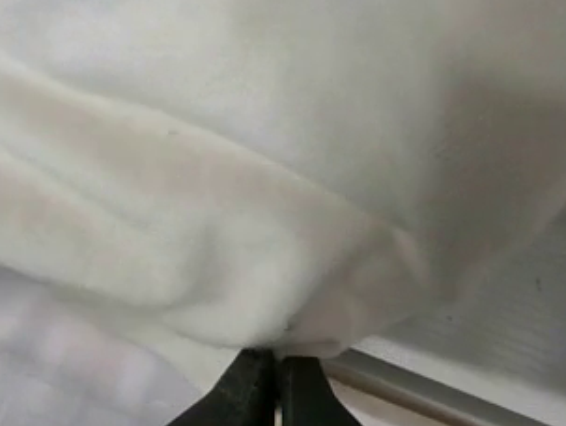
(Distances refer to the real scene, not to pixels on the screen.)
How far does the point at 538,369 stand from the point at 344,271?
2.01 inches

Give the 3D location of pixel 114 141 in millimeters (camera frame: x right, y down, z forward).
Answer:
(-26, -11, 113)

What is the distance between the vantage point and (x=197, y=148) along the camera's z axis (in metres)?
0.11

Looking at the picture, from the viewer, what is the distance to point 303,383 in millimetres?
109

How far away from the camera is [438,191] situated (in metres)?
0.10

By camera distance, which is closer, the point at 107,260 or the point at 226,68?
the point at 226,68

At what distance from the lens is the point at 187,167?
11.2 centimetres

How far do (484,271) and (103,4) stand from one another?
67 millimetres

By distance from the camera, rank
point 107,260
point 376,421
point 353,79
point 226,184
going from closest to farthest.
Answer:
point 353,79
point 226,184
point 107,260
point 376,421

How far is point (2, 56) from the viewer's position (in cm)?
11.2

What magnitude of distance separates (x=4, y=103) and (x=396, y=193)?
62mm

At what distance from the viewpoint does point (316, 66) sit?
9.1cm

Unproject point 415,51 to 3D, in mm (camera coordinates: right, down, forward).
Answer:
(15, -18, 83)

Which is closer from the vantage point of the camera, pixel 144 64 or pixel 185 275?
pixel 144 64

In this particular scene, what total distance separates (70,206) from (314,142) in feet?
0.17

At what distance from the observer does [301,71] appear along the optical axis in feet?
0.30

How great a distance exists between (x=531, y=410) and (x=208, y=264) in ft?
0.27

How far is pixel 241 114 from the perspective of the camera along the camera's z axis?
0.10m

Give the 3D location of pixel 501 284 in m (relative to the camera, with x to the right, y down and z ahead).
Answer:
(0.036, 0.012, 0.118)

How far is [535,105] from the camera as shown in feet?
0.27

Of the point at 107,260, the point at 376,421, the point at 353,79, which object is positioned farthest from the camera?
the point at 376,421

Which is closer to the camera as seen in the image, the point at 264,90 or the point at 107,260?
the point at 264,90
